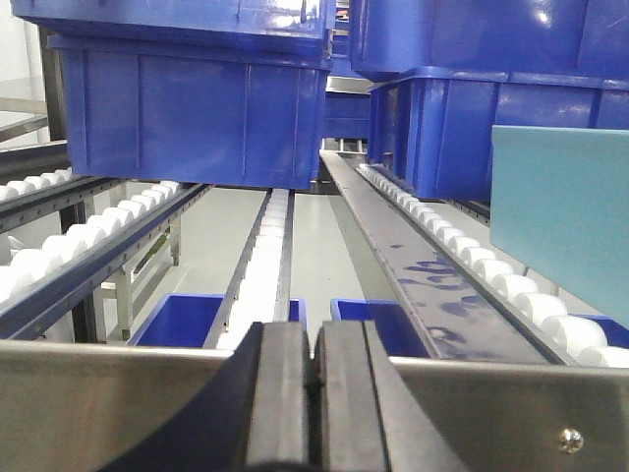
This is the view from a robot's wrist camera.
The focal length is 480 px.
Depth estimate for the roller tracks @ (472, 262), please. about 0.390 metres
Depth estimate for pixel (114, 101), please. about 0.607 metres
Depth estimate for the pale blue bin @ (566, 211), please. about 0.325 metres
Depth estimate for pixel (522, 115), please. about 0.649 metres
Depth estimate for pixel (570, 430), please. about 0.156 metres
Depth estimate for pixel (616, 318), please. about 0.277 metres
